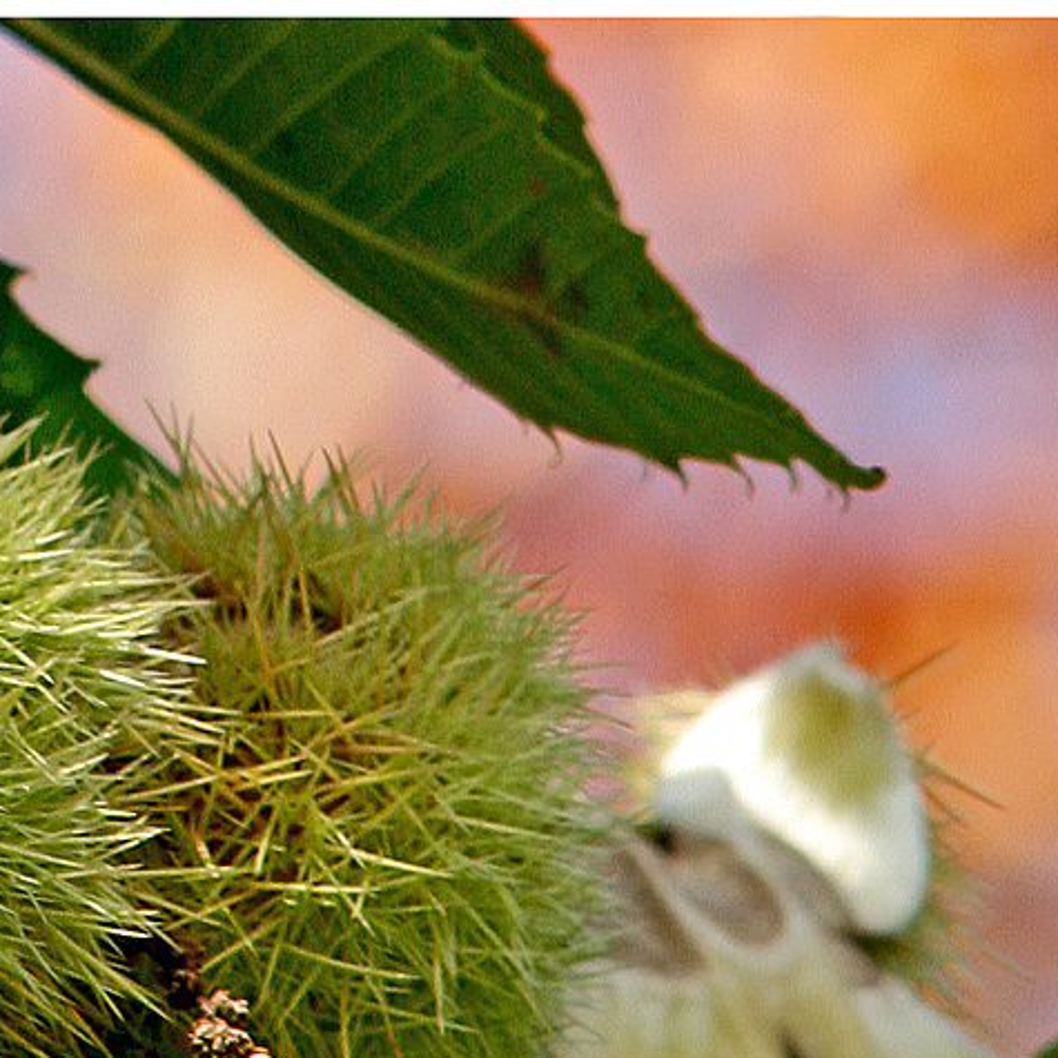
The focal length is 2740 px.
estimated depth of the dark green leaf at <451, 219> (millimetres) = 269
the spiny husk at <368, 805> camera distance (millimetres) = 231
